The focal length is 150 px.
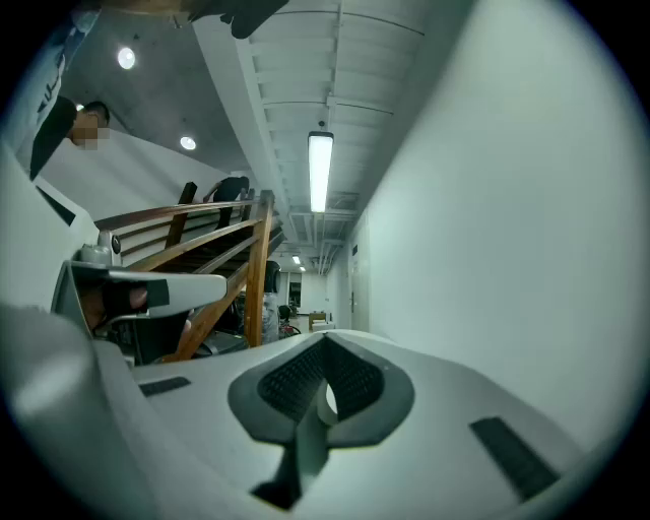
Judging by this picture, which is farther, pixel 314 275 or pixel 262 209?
pixel 314 275

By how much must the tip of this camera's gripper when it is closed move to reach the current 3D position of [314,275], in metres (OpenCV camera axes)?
(-0.309, 0.417, 3.967)

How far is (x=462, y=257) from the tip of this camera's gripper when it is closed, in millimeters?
612

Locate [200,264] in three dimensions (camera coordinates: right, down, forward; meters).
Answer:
(-1.505, 0.076, 1.537)

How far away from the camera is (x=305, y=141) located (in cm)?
113.3

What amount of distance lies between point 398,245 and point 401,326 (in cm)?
51.3

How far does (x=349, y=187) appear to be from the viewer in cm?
173.4

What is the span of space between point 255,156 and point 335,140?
2.263 feet

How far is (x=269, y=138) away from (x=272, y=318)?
73.23 inches

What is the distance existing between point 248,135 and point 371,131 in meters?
0.952

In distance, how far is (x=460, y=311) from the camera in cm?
43.9

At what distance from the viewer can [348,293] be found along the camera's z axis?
2.353m

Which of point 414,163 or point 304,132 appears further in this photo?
point 304,132

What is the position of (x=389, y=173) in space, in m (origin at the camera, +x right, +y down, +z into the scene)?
(0.468, -0.630, 1.001)

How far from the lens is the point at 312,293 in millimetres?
3995

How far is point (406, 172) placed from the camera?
2.560ft

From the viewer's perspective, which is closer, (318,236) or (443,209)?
(443,209)

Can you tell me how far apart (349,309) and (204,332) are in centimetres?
191.9

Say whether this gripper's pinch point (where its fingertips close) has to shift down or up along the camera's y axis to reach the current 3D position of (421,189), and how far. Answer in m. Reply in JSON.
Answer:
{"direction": "up", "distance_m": 0.403}

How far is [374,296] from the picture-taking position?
1.324 metres

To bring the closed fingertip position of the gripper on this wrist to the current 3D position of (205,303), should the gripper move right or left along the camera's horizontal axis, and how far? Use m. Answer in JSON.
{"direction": "left", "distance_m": 0.084}

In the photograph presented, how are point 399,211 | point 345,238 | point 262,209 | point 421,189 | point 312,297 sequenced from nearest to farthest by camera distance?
1. point 421,189
2. point 399,211
3. point 262,209
4. point 345,238
5. point 312,297

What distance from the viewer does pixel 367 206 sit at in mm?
1514

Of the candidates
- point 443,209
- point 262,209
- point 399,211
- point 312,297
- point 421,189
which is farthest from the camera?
point 312,297

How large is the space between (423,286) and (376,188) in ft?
3.188

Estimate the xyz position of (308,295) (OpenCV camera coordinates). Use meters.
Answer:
(-0.473, 0.976, 3.971)

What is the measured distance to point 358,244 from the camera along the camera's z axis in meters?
1.901
